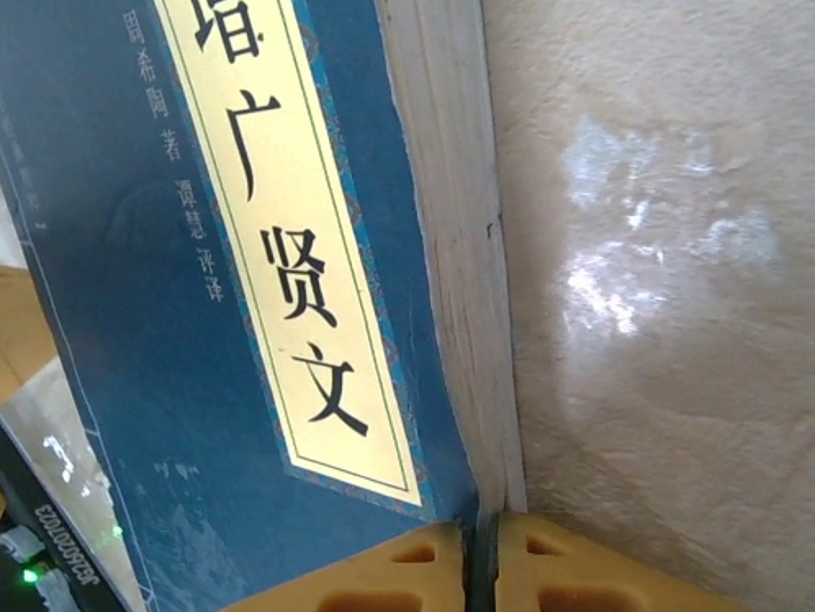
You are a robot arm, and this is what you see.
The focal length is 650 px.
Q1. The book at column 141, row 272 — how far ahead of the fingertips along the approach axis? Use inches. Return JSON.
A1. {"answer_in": 1.7}

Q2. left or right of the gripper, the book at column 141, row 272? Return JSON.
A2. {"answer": "left"}

